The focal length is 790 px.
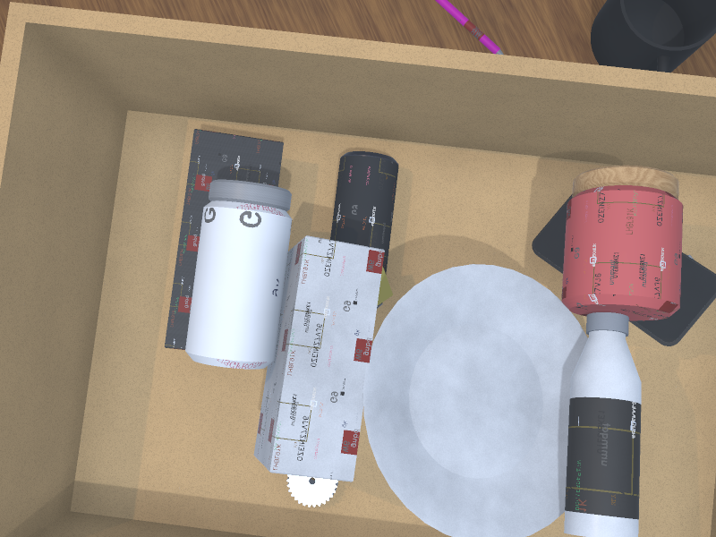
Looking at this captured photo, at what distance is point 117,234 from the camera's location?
29.17 inches

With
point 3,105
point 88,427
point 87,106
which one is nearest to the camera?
point 3,105

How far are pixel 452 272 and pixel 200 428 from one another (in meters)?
0.30

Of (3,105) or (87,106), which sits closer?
(3,105)

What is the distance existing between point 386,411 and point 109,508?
32.7 centimetres

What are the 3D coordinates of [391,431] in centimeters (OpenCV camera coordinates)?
(2.3, 11.2, 54.4)

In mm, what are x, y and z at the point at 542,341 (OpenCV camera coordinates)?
(141, 56, 604)

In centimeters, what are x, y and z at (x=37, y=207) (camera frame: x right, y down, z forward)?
(-23.6, -4.5, 58.3)

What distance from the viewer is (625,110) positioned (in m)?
0.57

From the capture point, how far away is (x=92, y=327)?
0.72 meters

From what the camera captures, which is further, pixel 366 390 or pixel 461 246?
pixel 461 246

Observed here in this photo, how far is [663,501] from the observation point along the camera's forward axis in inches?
27.94

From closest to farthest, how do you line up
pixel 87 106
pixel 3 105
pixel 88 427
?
pixel 3 105, pixel 87 106, pixel 88 427

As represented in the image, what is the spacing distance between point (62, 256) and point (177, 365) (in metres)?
0.15

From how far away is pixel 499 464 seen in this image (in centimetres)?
57.9

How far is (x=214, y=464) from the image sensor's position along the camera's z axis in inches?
28.46

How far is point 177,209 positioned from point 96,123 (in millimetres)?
109

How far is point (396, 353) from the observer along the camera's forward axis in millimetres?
556

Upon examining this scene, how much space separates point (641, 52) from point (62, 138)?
0.48 m

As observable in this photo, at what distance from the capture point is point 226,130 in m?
0.74

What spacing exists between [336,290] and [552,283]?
271mm

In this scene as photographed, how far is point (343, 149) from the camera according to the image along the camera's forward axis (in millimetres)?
741

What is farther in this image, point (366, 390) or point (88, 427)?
point (88, 427)
